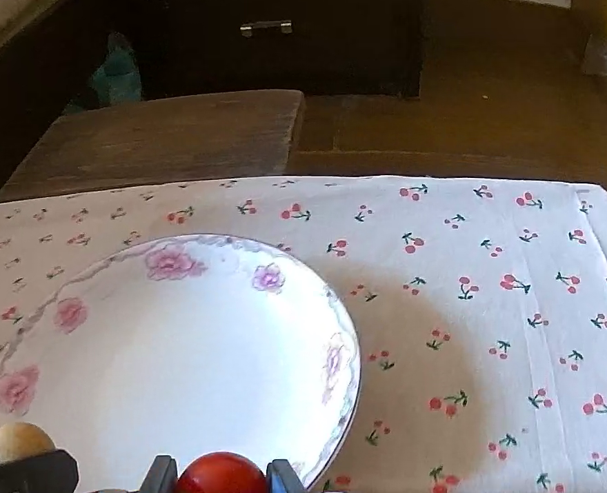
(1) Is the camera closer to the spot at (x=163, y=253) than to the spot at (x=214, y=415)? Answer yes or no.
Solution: No.
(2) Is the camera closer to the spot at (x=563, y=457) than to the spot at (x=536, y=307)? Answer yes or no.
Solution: Yes.
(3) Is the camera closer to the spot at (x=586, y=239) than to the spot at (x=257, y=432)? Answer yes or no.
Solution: No.
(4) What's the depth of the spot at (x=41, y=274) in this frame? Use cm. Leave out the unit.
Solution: 32.8
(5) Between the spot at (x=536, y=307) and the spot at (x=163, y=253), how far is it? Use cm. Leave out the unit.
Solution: 21.1
